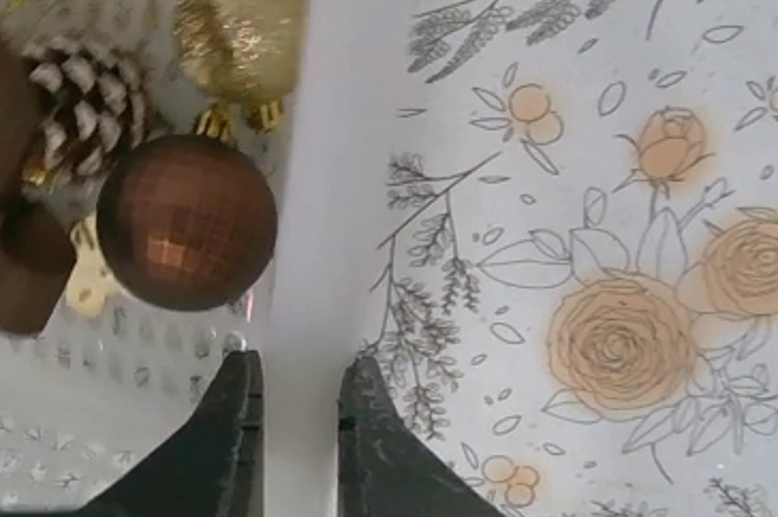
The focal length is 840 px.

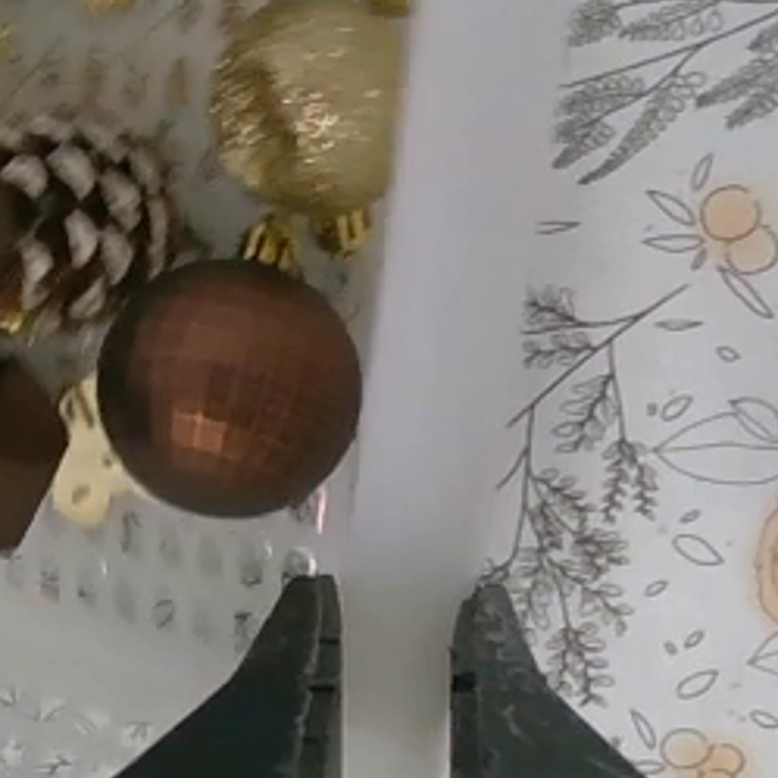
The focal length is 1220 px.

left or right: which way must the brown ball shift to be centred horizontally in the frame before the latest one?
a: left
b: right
b

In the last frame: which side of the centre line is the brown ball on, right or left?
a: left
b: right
a

